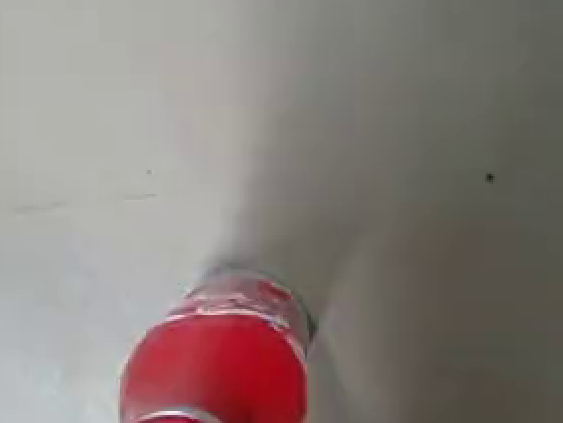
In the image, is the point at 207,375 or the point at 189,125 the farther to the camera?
the point at 189,125

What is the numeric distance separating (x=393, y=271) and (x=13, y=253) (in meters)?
0.16

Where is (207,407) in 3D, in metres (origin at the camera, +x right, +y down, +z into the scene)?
(-0.016, 0.043, 0.169)

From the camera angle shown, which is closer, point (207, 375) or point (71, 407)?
point (207, 375)

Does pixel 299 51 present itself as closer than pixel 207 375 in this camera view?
No

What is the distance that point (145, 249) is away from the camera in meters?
0.32

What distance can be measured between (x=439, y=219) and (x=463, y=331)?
0.05m

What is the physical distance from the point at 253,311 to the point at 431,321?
0.12 metres

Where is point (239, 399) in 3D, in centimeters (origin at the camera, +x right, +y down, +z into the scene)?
(-1.0, 4.4, 17.8)

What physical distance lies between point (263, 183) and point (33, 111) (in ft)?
0.33

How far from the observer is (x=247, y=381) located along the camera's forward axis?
0.612 ft

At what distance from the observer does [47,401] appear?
32.7 cm

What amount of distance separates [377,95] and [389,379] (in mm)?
117

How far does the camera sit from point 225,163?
12.62 inches

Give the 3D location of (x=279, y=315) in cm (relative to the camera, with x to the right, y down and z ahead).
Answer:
(-0.1, 3.3, 24.2)

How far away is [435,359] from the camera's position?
0.32 meters

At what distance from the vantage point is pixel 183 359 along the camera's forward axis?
18.7 cm

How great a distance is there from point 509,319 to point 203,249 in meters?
0.13

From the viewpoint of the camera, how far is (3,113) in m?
0.32

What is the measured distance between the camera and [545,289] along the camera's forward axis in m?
0.32

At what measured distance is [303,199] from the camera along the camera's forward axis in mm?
320
